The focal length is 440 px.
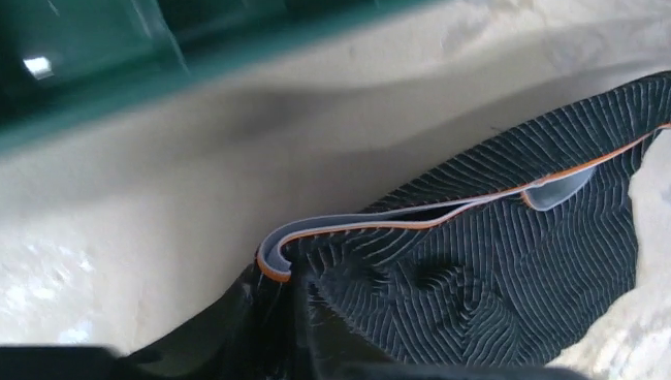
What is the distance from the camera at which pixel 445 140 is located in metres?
0.253

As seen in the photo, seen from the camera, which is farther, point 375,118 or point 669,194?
point 669,194

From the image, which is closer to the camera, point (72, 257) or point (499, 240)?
point (72, 257)

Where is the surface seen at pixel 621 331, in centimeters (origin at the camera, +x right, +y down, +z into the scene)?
(23.8, 11.8, 38.0)

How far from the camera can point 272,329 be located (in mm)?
125

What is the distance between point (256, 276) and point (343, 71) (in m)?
0.124

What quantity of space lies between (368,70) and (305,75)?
0.033m

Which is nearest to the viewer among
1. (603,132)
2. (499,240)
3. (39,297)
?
(39,297)

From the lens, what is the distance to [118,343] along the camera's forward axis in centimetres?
20.3

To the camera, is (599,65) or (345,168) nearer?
(345,168)

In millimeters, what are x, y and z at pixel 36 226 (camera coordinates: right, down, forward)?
(-125, 15, 176)

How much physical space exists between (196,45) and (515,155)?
0.180 m

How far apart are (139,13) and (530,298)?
0.955 feet

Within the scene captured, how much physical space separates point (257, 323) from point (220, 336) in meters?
0.031

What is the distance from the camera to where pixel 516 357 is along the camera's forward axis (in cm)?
32.2

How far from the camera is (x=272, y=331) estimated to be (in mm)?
125

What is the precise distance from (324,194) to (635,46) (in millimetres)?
228

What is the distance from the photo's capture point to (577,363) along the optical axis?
1.201 feet

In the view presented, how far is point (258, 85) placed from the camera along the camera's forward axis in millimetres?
201

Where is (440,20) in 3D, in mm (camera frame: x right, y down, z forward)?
(53, -87, 232)

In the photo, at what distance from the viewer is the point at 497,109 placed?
10.31 inches

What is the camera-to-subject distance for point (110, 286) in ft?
0.641

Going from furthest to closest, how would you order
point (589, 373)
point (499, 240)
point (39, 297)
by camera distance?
point (589, 373), point (499, 240), point (39, 297)
